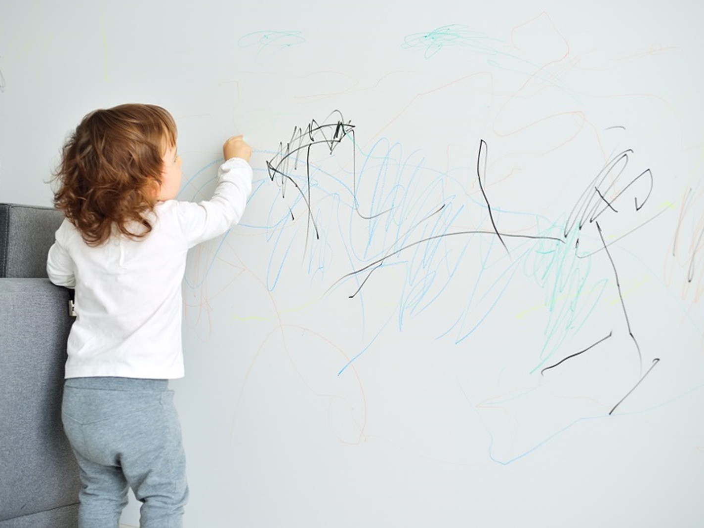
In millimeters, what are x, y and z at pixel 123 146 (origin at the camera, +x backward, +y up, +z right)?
(-1296, 218, -424)

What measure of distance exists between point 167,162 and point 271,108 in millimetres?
275

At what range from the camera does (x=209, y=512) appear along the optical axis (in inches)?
62.0

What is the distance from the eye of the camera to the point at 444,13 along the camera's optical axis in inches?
54.1

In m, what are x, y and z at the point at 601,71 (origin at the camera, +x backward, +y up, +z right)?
(-1.27, 0.35, 0.45)

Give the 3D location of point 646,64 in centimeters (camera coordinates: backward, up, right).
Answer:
(-125, 35, 52)

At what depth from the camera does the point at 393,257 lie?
1406mm

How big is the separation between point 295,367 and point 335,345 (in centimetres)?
11

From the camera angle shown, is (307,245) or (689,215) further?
(307,245)

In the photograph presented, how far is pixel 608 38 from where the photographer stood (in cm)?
127

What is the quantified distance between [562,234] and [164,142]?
0.78 meters

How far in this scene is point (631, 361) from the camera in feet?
4.12

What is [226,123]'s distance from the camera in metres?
1.56

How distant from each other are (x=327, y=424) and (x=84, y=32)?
3.75ft

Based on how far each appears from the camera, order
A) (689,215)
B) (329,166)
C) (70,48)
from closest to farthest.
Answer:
(689,215), (329,166), (70,48)

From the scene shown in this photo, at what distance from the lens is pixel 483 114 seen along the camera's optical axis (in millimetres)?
1342

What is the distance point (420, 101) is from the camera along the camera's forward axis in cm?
139

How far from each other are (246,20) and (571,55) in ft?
2.31

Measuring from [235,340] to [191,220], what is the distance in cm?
33

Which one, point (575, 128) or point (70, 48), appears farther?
point (70, 48)

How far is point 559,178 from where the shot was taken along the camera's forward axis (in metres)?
1.29

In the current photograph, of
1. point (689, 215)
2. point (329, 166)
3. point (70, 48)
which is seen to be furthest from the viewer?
point (70, 48)
